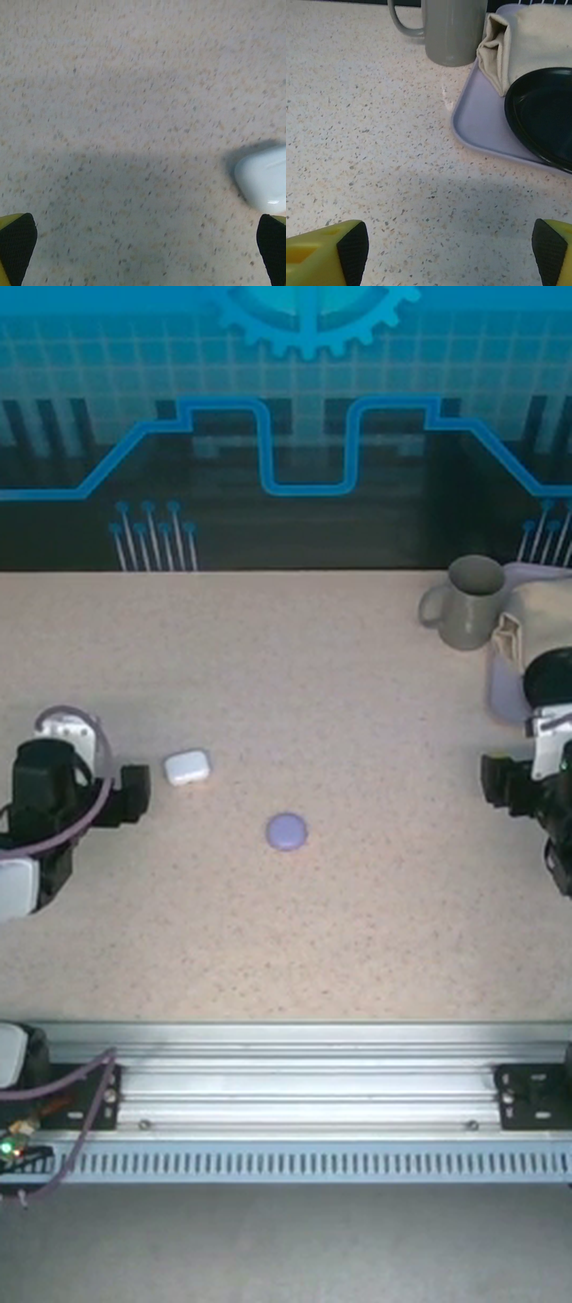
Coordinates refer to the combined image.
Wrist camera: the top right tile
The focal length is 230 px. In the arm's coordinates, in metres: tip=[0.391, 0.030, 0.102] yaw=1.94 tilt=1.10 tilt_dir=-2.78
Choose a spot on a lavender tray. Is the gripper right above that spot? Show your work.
Lavender tray: at (477, 119)
Where the gripper would land: (447, 271)
Gap right in the picture ≈ 0.032 m
Gap up in the picture ≈ 0.143 m
Picture right, in the arm's axes = (cos(yaw), sin(yaw)) = (cos(1.94), sin(1.94)) = (-0.361, 0.933)
Picture up, in the arm's axes = (-sin(yaw), cos(yaw)) = (-0.933, -0.361)
Move = gap right × picture right + gap up × picture up = 0.032 × (-0.361, 0.933) + 0.143 × (-0.933, -0.361) = (-0.145, -0.022) m
New position = tip + move = (0.391, 0.030) + (-0.145, -0.022) = (0.246, 0.008) m
Distance to move = √((-0.145)² + (-0.022)²) = 0.147 m
Lined up (within 0.02 m)? 0.147 ≥ 0.02, so no
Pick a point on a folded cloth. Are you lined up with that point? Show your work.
Folded cloth: at (553, 36)
Where the gripper would land: (447, 271)
Gap right in the picture ≈ 0.140 m
Gap up in the picture ≈ 0.270 m
Picture right, in the arm's axes = (cos(yaw), sin(yaw)) = (cos(1.94), sin(1.94)) = (-0.361, 0.933)
Picture up, in the arm's axes = (-sin(yaw), cos(yaw)) = (-0.933, -0.361)
Move = gap right × picture right + gap up × picture up = 0.140 × (-0.361, 0.933) + 0.270 × (-0.933, -0.361) = (-0.302, 0.033) m
New position = tip + move = (0.391, 0.030) + (-0.302, 0.033) = (0.089, 0.063) m
Distance to move = √((-0.302)² + 0.033²) = 0.304 m
Lined up (within 0.02 m)? 0.304 ≥ 0.02, so no
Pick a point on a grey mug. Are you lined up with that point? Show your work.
Grey mug: at (448, 27)
Where the gripper would land: (447, 271)
Gap right in the picture ≈ 0.002 m
Gap up in the picture ≈ 0.240 m
Picture right, in the arm's axes = (cos(yaw), sin(yaw)) = (cos(1.94), sin(1.94)) = (-0.361, 0.933)
Picture up, in the arm's axes = (-sin(yaw), cos(yaw)) = (-0.933, -0.361)
Move = gap right × picture right + gap up × picture up = 0.002 × (-0.361, 0.933) + 0.240 × (-0.933, -0.361) = (-0.225, -0.085) m
New position = tip + move = (0.391, 0.030) + (-0.225, -0.085) = (0.166, -0.055) m
Distance to move = √((-0.225)² + (-0.085)²) = 0.241 m
Lined up (within 0.02 m)? 0.241 ≥ 0.02, so no
